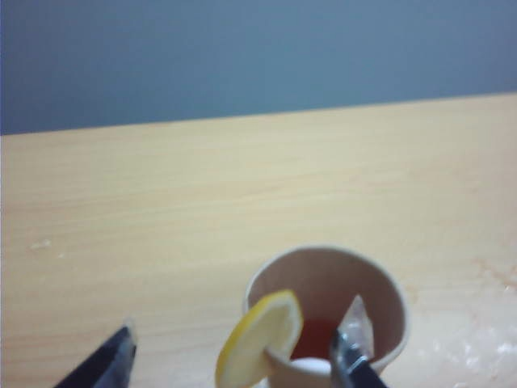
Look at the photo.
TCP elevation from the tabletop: 0.149 m.
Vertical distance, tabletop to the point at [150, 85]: 0.054 m.
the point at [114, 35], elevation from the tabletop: 0.120 m.
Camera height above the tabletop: 0.236 m.
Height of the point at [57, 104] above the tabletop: 0.038 m.
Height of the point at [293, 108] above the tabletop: 0.000 m.
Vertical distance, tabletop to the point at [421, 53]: 0.067 m.
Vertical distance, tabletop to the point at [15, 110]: 0.035 m.
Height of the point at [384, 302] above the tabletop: 0.083 m.
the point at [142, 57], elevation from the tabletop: 0.092 m.
